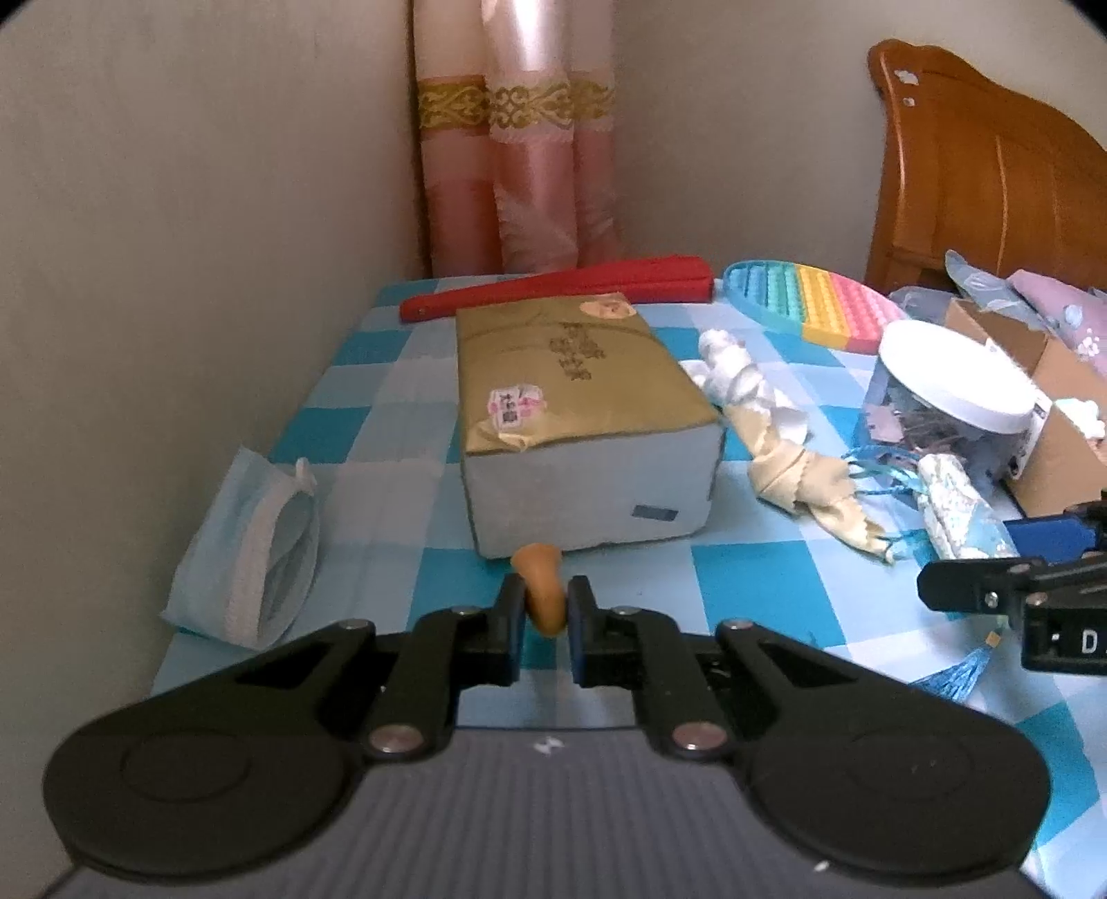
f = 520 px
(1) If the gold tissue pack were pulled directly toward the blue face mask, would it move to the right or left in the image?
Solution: Left
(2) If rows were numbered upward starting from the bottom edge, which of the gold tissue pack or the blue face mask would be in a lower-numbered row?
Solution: The blue face mask
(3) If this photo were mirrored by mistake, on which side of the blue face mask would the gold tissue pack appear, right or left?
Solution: Left
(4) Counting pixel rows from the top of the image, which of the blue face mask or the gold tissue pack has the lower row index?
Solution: The gold tissue pack
